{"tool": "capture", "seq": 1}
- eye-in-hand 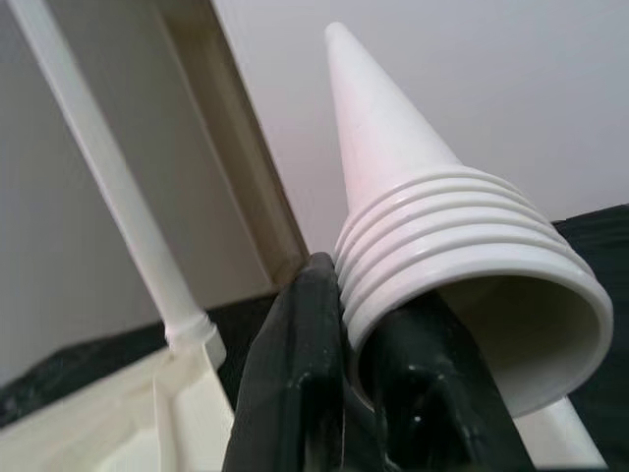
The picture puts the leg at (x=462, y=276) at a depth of 2.3 in.
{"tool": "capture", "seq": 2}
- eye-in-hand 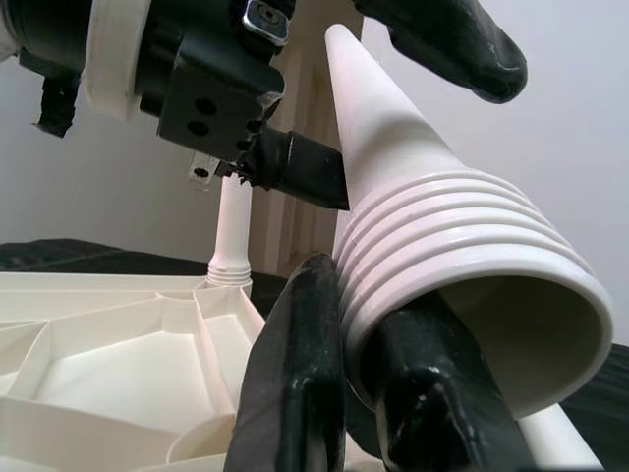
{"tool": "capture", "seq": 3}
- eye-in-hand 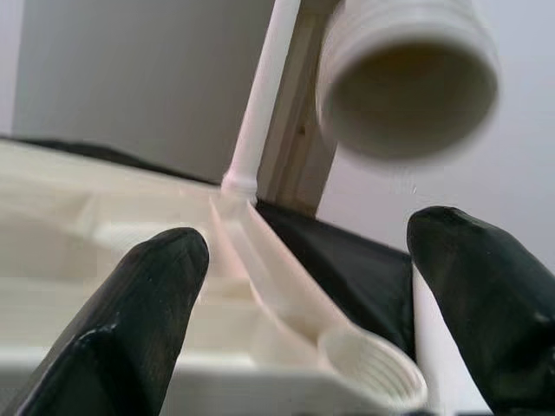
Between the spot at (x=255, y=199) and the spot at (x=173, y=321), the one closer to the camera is the spot at (x=173, y=321).
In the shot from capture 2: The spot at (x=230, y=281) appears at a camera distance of 17.7 in.
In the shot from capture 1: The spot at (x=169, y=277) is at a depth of 17.3 in.
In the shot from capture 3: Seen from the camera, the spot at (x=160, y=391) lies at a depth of 2.7 in.
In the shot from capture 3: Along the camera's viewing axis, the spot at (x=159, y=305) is 2.7 in out.
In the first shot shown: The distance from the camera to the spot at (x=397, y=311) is 2.4 in.
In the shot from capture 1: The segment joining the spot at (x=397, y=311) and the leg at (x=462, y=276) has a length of 0.4 in.
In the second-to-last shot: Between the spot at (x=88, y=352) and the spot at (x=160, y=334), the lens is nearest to the spot at (x=88, y=352).
